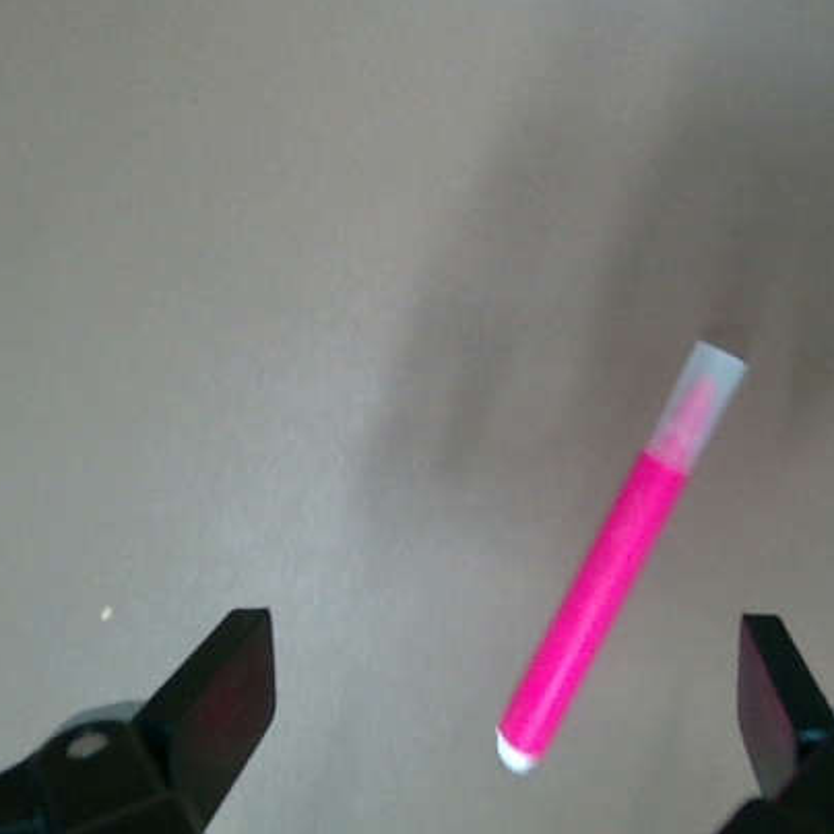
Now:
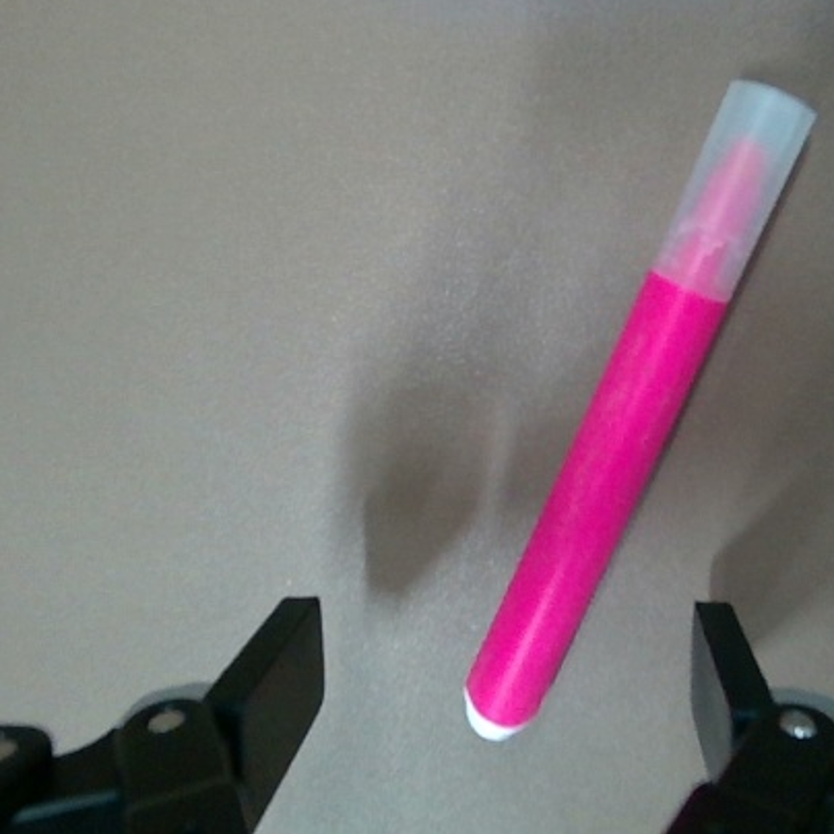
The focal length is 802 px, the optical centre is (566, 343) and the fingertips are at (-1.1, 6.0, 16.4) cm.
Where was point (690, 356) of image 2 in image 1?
[668, 507]
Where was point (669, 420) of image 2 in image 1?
[652, 547]
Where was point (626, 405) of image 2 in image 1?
[627, 538]
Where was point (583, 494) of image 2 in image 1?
[595, 592]
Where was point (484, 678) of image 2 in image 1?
[515, 721]
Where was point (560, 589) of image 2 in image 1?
[581, 658]
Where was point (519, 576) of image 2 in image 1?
[547, 641]
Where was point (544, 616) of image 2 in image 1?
[568, 670]
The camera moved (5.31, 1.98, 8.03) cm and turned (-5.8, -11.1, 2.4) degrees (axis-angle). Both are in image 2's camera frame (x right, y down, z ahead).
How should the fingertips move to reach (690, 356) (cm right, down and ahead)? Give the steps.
In image 1: (668, 507)
Lens distortion: small
Without the rotation = (668, 507) rotated by (5.8, 11.1, -2.4) degrees = (835, 421)
Parallax in x = 835 - 690 = 145 px
Pixels from centre = 835 - 566 = 269 px
Depth = (focal length * move right - pixels from centre * move ahead) / parallax = (802 * 5.31 - 269 * 8.03) / 145 = (4258.62 - 2160.07) / 145 = 2098.55 / 145 = 14.5 cm
Right of the camera = (x - centre x) * depth / focal length = (690 - 566) * 14.5 / 802 = 2.2 cm
Down from the camera = (y - centre y) * depth / focal length = (356 - 343) * 14.5 / 802 = 0.2 cm
Offset = (right, down, depth) - fingertips = (2.2, 0.2, 14.5) - (-1.1, 6.0, 16.4) = (3.3, -5.8, -1.9) cm
Is that point where the fingertips would close? no
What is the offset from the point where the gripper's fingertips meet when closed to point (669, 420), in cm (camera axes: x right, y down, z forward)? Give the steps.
In image 1: (652, 547)
Lens distortion: small
Without the rotation = (652, 547) rotated by (5.8, 11.1, -2.4) degrees = (818, 462)
Parallax in x = 818 - 669 = 149 px
Pixels from centre = 818 - 566 = 252 px
Depth = (focal length * move right - pixels from centre * move ahead) / parallax = (802 * 5.31 - 252 * 8.03) / 149 = (4258.62 - 2023.56) / 149 = 2235.06 / 149 = 15.0 cm
Right of the camera = (x - centre x) * depth / focal length = (669 - 566) * 15.0 / 802 = 1.9 cm
Down from the camera = (y - centre y) * depth / focal length = (420 - 343) * 15.0 / 802 = 1.4 cm
Offset = (right, down, depth) - fingertips = (1.9, 1.4, 15.0) - (-1.1, 6.0, 16.4) = (3.0, -4.6, -1.4) cm
Is that point where the fingertips would close? no
